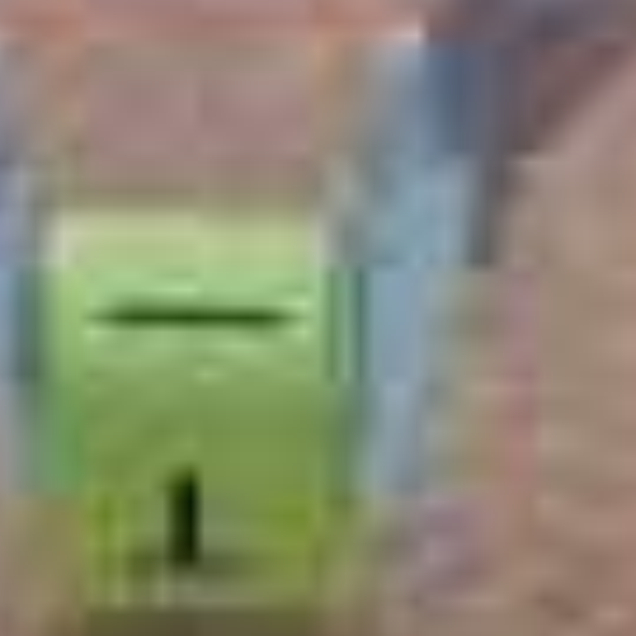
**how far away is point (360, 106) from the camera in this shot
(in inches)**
approx. 11.6 in

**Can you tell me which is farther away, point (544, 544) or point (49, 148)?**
point (49, 148)

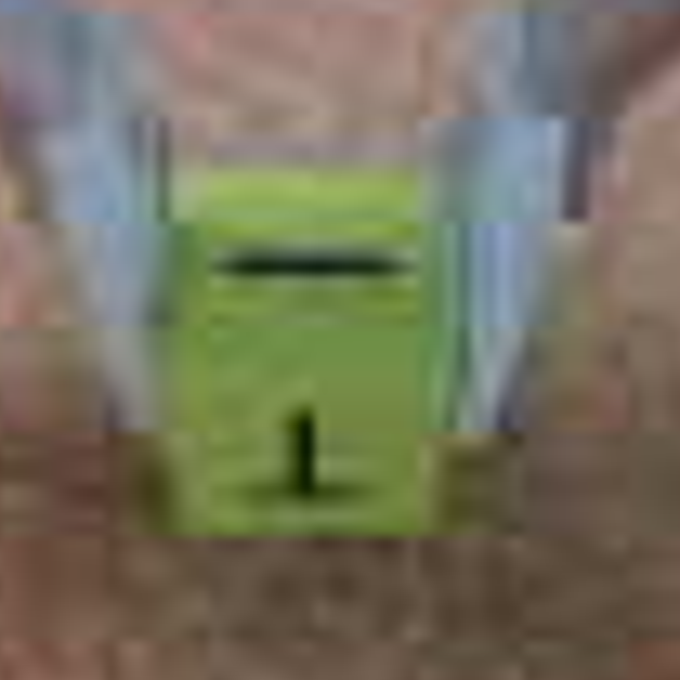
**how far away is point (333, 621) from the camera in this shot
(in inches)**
approx. 7.0 in

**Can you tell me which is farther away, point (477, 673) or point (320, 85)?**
point (320, 85)

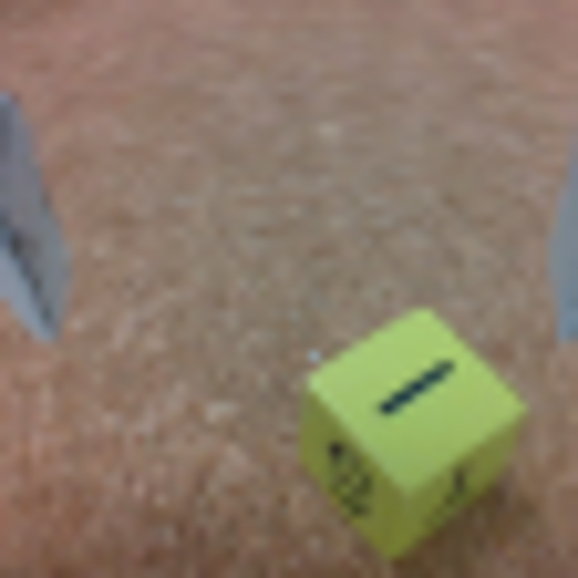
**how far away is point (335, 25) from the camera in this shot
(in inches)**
approx. 13.8 in

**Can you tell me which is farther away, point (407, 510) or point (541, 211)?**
point (541, 211)

